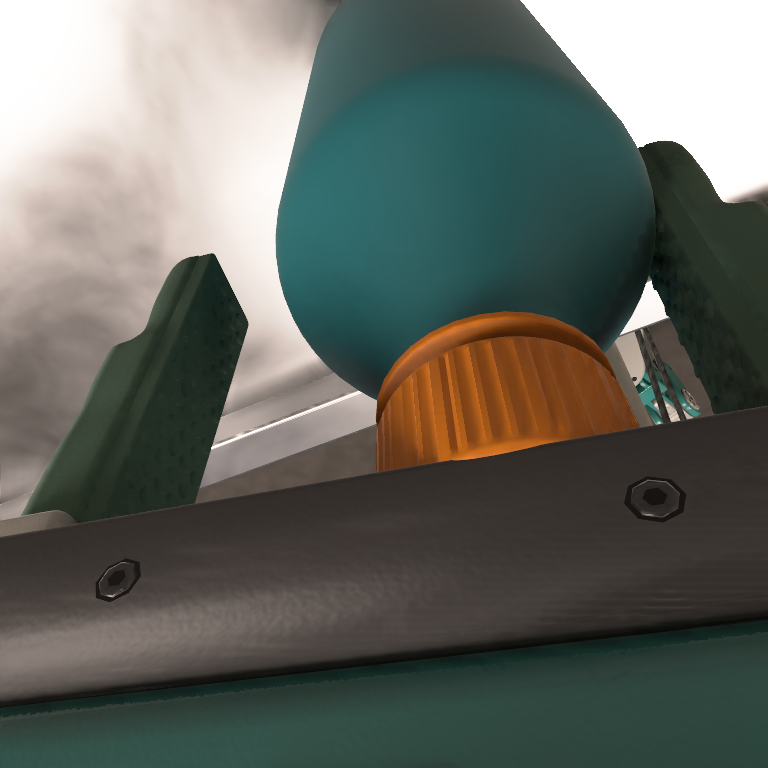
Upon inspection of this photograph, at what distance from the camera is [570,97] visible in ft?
0.34

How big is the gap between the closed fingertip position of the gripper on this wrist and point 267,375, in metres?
0.14

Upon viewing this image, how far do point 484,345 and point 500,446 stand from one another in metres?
0.02

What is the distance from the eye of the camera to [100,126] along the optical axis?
217mm

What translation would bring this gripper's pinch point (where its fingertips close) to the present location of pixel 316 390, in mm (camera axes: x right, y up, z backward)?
(-34, -32, -123)

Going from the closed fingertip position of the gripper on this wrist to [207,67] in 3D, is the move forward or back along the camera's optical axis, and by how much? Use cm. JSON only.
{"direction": "forward", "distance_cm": 5.6}

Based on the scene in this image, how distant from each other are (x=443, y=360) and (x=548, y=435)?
18mm

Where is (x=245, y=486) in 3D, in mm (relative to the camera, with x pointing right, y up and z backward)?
(-309, -229, -1566)

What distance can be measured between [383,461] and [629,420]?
1.07 inches

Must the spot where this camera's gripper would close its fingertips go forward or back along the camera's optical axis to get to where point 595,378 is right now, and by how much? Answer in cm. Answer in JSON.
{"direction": "back", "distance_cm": 7.1}

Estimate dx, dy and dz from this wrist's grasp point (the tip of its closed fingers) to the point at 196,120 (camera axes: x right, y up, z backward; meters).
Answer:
(-0.065, 0.051, -0.066)

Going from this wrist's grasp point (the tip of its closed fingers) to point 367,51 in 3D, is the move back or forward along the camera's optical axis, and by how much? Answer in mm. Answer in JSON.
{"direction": "back", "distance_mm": 24}

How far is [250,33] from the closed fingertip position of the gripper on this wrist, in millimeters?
98

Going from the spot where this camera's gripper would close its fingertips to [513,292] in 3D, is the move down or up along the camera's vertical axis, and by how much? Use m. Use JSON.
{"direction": "down", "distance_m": 0.018}

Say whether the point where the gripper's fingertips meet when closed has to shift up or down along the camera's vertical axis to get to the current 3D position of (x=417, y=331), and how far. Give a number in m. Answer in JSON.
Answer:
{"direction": "down", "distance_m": 0.023}

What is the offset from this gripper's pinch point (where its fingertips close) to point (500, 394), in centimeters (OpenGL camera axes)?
(0.5, -3.1, 7.7)

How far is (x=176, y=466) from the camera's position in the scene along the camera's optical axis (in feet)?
0.39

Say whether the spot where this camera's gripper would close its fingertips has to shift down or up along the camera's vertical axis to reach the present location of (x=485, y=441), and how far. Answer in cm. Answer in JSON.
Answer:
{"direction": "down", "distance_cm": 3.5}

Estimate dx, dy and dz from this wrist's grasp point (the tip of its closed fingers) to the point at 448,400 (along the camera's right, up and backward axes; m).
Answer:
(-0.001, -0.032, 0.075)

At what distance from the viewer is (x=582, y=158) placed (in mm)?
102
